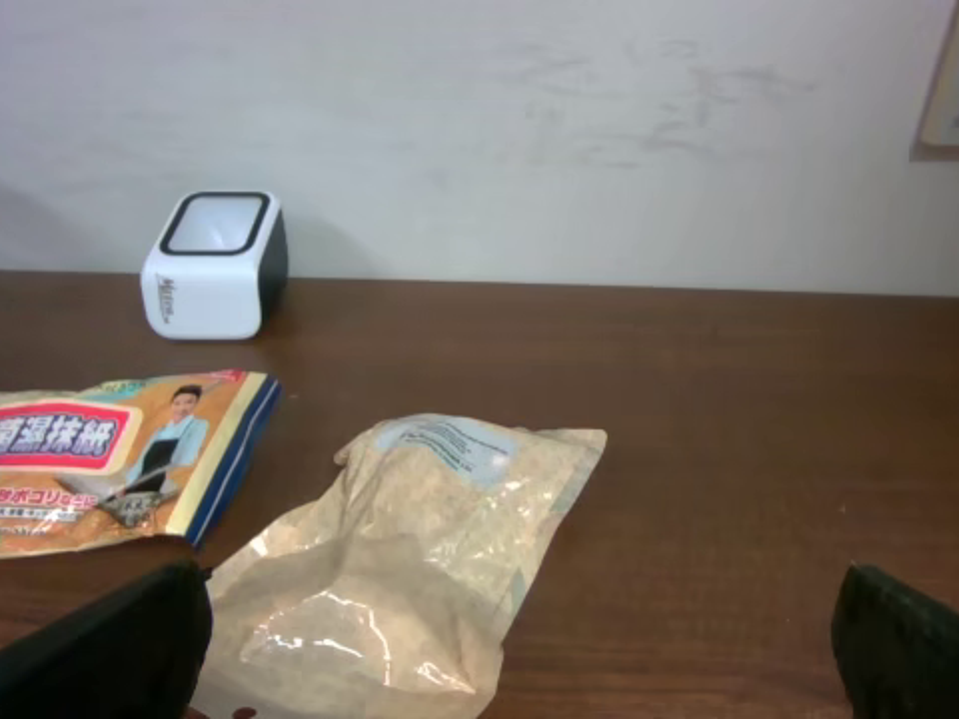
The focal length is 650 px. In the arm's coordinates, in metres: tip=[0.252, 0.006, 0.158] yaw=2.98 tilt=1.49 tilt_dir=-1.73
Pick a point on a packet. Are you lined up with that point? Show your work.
Packet: at (30, 472)
Spot straight below the gripper: below the image
Gap right in the image: about -0.249 m
Gap up in the image: about 0.189 m
Image right, in the arm's axes = (cos(yaw), sin(yaw)) = (cos(2.98), sin(2.98)) = (-0.987, 0.161)
Image up, in the arm's axes = (-sin(yaw), cos(yaw)) = (-0.161, -0.987)
Move = gap right * image right + gap up * image up = -0.249 * (-0.987, 0.161) + 0.189 * (-0.161, -0.987) = (0.215, -0.227) m
New position = tip + move = (0.252, 0.006) + (0.215, -0.227) = (0.467, -0.221) m
Distance to move = sqrt(0.215^2 + (-0.227)^2) = 0.313 m
Lined up (within 0.02 m)? 0.313 >= 0.02, so no
